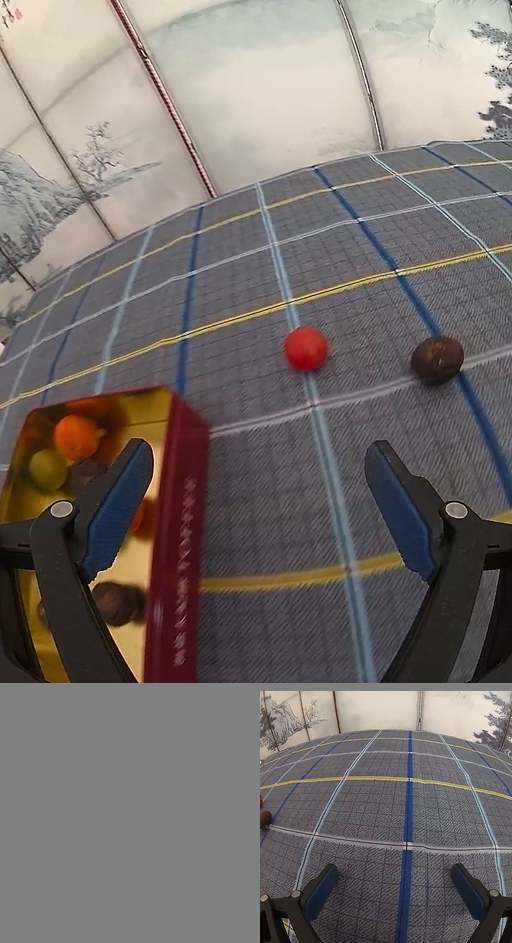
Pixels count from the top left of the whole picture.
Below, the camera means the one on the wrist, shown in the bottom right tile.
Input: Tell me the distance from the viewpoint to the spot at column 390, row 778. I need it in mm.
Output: 198 mm.
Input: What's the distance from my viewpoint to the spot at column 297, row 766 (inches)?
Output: 11.0 in.
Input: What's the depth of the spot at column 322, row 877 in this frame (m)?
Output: 0.081 m.
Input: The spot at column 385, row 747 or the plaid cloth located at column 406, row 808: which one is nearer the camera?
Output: The plaid cloth located at column 406, row 808.
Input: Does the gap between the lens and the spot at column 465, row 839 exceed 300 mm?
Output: No.
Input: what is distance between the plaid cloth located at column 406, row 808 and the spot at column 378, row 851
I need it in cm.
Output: 6.1 cm.
